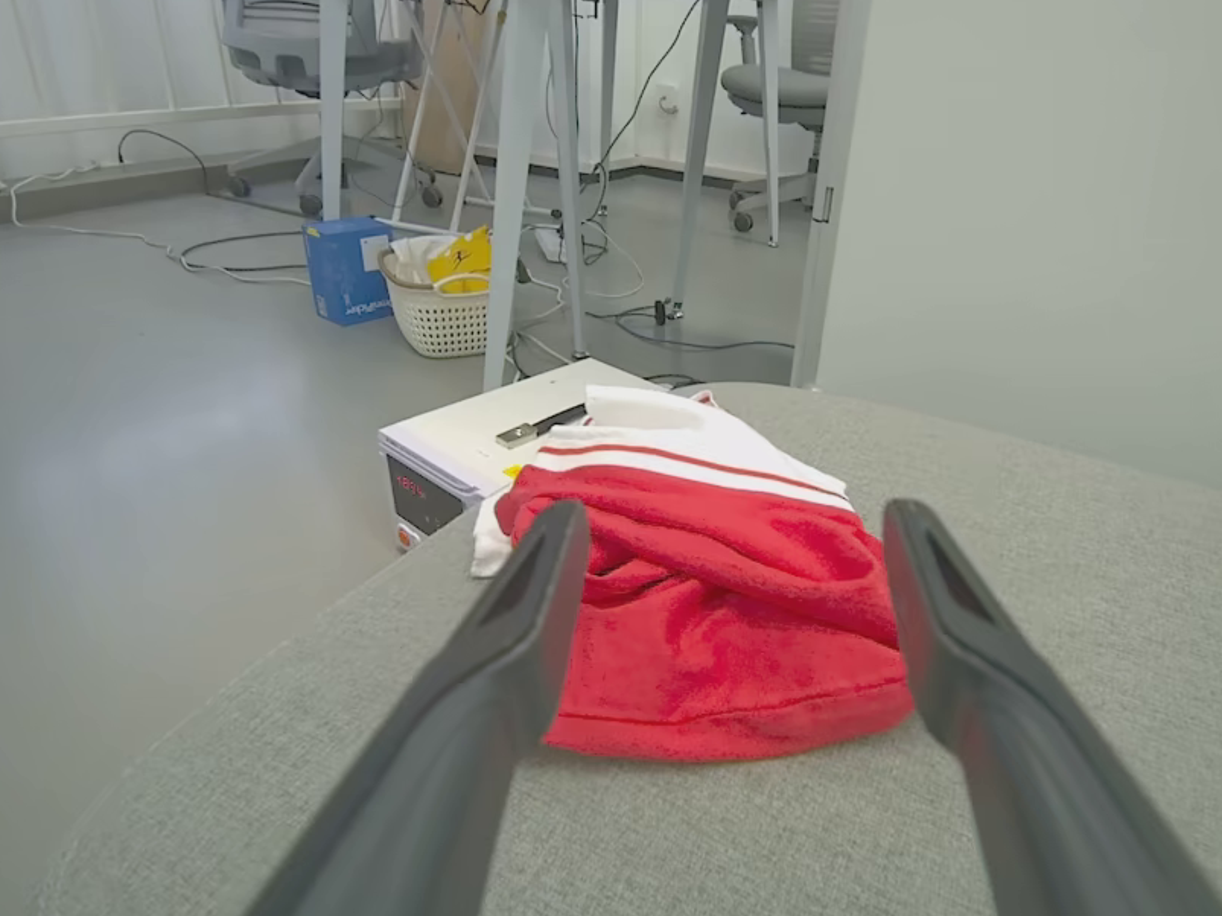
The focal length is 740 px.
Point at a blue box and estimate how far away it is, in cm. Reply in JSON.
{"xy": [349, 239], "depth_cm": 151.3}
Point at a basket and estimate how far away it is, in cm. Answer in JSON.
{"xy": [437, 315], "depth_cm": 141.4}
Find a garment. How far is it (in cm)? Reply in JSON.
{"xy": [735, 662], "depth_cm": 26.8}
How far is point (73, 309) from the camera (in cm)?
161.6
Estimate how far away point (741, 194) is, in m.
2.78
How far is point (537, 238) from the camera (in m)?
2.17
